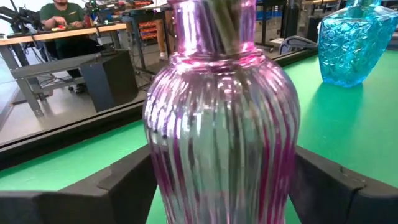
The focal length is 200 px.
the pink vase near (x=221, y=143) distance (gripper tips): 0.042 m
